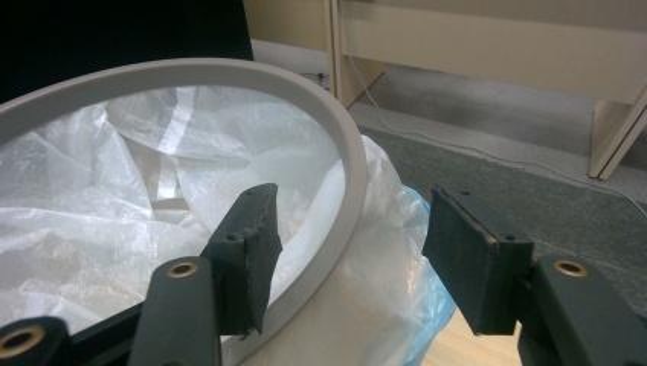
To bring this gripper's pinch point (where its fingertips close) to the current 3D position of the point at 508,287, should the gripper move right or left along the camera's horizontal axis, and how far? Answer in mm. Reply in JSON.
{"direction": "right", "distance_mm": 32}

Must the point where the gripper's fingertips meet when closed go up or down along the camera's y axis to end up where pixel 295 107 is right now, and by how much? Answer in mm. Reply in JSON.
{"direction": "up", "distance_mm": 52}

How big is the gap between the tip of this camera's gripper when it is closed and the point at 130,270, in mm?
133

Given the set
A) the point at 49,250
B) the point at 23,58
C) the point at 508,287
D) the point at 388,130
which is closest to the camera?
the point at 508,287

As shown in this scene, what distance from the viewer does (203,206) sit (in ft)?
0.703

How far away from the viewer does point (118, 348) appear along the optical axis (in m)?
0.060

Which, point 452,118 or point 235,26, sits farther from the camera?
point 452,118

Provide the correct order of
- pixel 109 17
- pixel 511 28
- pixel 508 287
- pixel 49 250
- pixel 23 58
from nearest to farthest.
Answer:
pixel 508 287
pixel 49 250
pixel 23 58
pixel 109 17
pixel 511 28

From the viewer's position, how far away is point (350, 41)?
60.10 inches

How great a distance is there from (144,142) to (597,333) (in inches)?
9.38

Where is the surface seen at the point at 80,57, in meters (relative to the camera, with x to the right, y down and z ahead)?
(-0.763, -0.397, 1.034)

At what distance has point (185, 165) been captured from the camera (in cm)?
22.4

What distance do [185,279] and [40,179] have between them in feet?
0.648

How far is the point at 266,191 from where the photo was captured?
99mm

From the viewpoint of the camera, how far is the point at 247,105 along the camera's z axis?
21.8 centimetres

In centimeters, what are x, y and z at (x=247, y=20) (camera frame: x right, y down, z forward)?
(-39.1, -85.1, 172.5)

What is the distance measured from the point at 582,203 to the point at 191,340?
1554 millimetres

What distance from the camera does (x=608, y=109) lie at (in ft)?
4.627

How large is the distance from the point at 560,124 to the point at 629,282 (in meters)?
0.878

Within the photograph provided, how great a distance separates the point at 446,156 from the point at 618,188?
2.123 feet

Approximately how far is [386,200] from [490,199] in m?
1.297

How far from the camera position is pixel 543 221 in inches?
46.95

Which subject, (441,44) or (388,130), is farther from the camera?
(388,130)

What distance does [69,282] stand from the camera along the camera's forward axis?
16.5 centimetres

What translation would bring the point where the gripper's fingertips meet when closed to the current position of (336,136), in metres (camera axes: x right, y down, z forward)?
(-0.002, -0.031, 0.058)

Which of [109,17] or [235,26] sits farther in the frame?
[235,26]

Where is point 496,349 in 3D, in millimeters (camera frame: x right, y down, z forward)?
(167, 161, 317)
